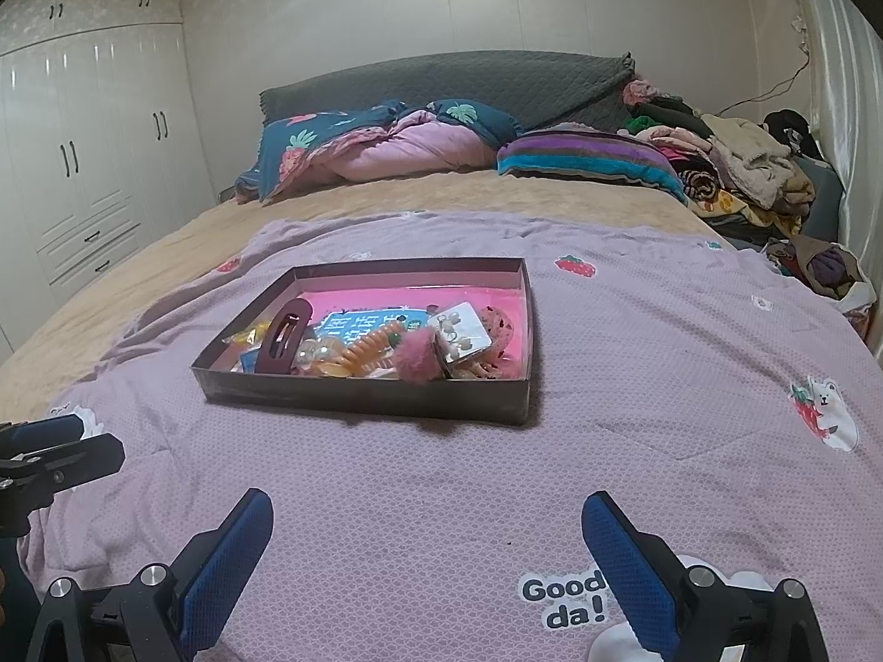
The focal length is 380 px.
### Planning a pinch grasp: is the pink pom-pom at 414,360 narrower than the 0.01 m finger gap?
No

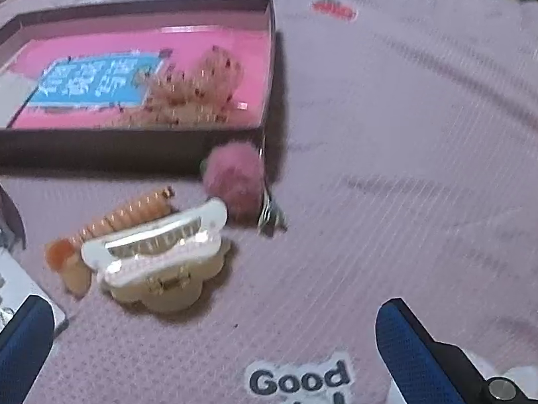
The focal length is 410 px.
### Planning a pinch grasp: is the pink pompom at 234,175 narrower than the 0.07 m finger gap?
Yes

